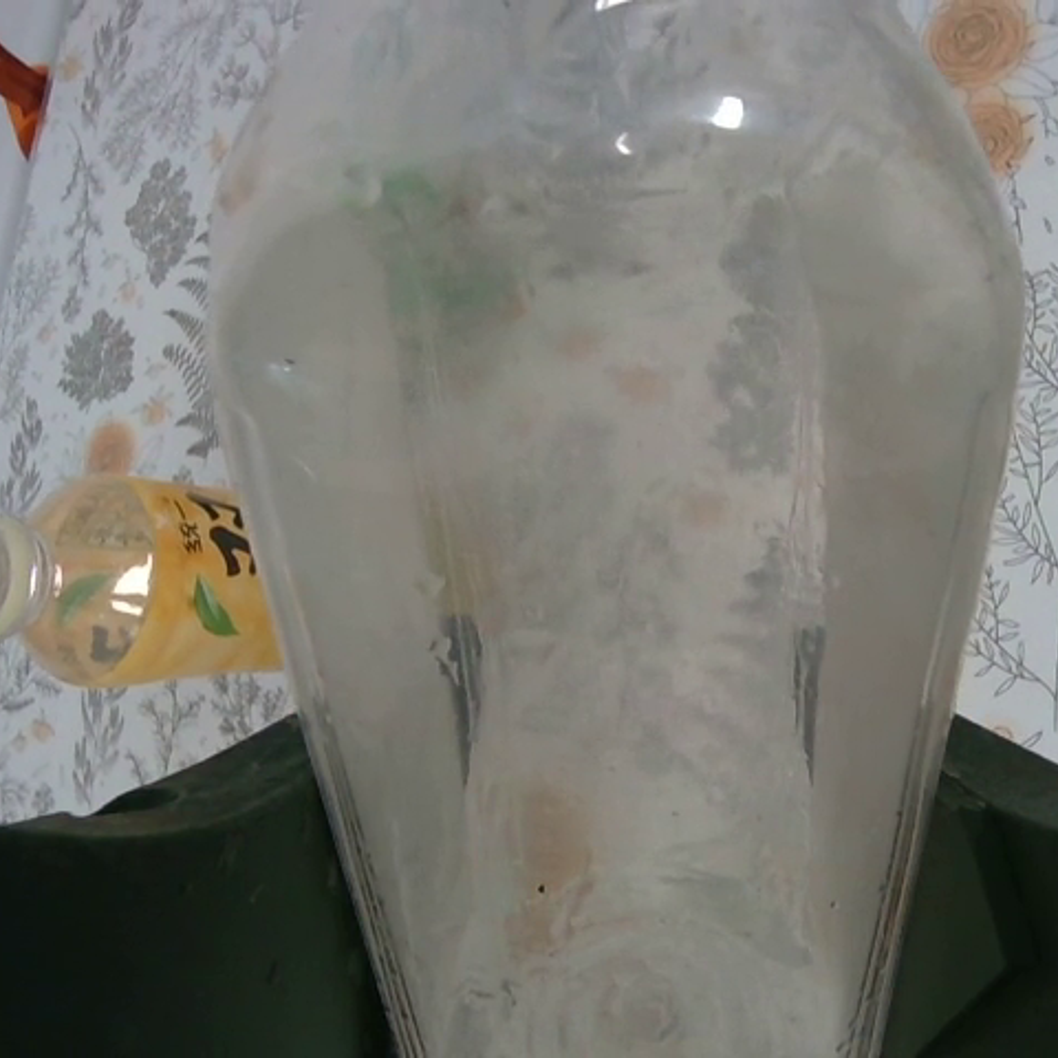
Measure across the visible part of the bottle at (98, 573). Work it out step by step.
Real span ≈ 5.8 cm
Endpoints: (88, 479), (110, 683)
Span in the image = √((110 - 88)² + (683 - 479)²) = 205 px
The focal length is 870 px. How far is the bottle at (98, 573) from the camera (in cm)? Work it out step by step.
Depth = focal length · real span / span in the image = 870 · 5.8 / 205 = 24.6 cm
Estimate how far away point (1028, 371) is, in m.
0.315
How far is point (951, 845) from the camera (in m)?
0.075
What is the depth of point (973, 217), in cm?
32.2
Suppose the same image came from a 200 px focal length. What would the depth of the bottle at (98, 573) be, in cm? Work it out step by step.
Depth = focal length · real span / span in the image = 200 · 5.8 / 205 = 5.7 cm
